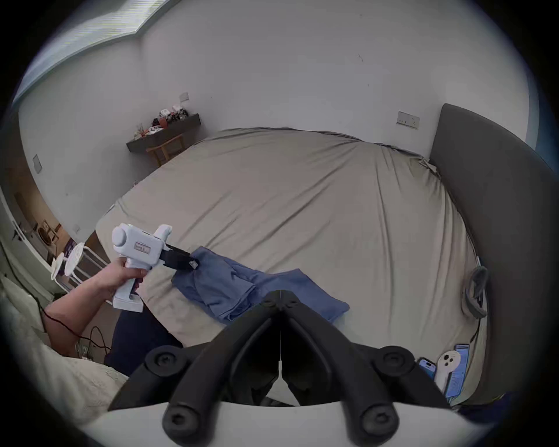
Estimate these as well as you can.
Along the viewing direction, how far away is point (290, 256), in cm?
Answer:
44.6cm
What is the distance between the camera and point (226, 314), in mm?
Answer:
312mm
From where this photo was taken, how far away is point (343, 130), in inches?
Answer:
44.3in
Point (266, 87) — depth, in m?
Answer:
1.067m
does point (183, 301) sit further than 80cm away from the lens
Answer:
no
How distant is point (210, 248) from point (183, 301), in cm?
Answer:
17.9cm
